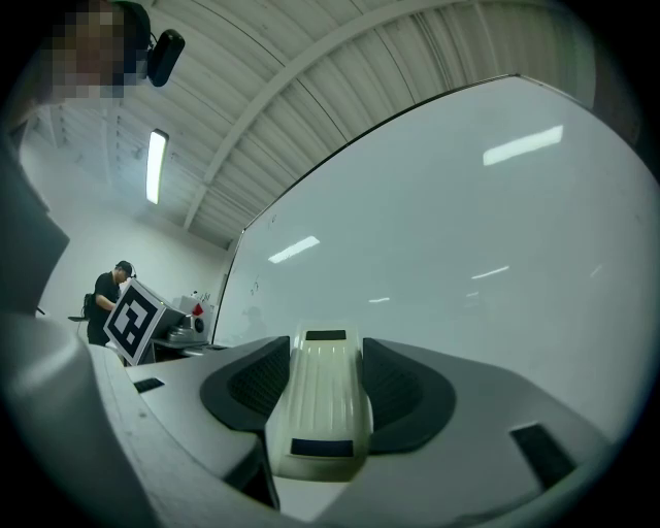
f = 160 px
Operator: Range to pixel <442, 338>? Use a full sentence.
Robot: The camera sees pixel <442, 338> at a depth of 11.9 cm.
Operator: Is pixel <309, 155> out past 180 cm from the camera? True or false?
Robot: False.
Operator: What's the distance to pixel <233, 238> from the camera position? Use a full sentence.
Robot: Pixel <233, 238> is at a depth of 273.1 cm.
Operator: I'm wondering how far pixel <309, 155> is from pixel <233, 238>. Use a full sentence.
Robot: The actual distance between pixel <233, 238> and pixel <309, 155> is close to 221.6 cm.
